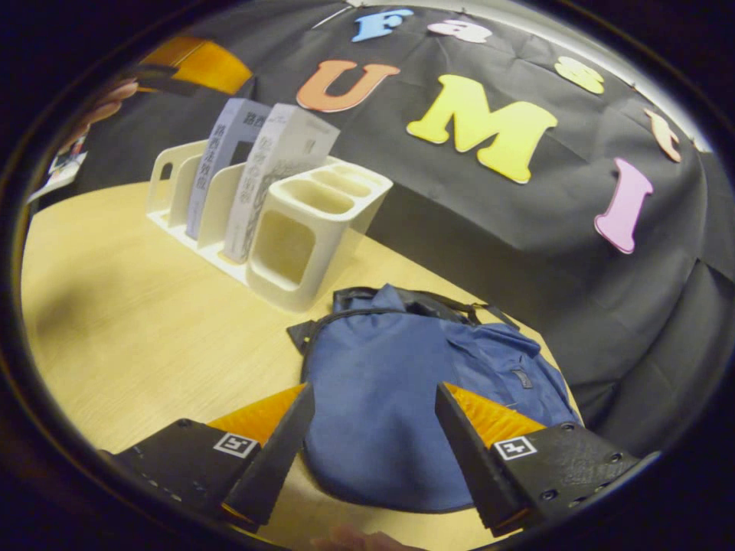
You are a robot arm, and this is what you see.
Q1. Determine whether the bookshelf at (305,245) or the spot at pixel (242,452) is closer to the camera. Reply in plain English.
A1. The spot at pixel (242,452) sits closer.

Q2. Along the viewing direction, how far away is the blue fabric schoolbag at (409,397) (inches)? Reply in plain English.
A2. The camera is 7.5 in from the blue fabric schoolbag at (409,397).

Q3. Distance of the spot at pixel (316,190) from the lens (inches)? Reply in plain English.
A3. Close to 12.3 in.

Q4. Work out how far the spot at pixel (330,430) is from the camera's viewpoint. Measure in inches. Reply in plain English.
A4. The camera is 5.9 in from the spot at pixel (330,430).

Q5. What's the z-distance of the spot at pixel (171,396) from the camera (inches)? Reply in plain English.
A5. Around 5.3 in.

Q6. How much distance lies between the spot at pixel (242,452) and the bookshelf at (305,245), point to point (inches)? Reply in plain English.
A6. My estimate is 9.7 in.

